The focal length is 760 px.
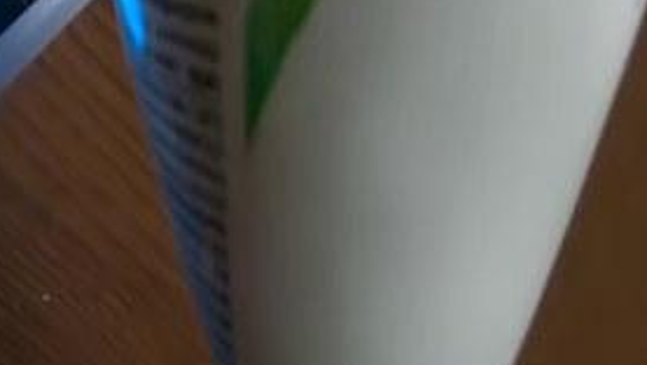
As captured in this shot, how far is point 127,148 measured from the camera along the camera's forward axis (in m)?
0.234

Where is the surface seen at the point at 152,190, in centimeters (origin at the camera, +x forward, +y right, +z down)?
(24.0, -5.3, 0.2)

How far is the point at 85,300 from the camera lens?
21.5 centimetres

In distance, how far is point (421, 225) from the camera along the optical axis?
5.8 centimetres

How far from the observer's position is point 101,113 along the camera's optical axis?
0.227m

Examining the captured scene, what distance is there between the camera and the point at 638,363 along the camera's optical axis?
0.291 meters

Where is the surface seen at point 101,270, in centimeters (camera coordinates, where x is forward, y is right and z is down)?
(22.2, -6.3, 2.4)

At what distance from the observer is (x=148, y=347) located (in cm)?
23.2

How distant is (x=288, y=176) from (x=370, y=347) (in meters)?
0.015

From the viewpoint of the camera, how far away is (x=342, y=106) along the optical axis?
5.4cm

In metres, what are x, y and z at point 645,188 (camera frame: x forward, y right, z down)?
(0.236, 0.102, 0.002)

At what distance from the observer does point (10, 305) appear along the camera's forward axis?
19.8 cm

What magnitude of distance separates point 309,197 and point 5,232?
16.3cm

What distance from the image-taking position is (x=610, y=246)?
0.258m
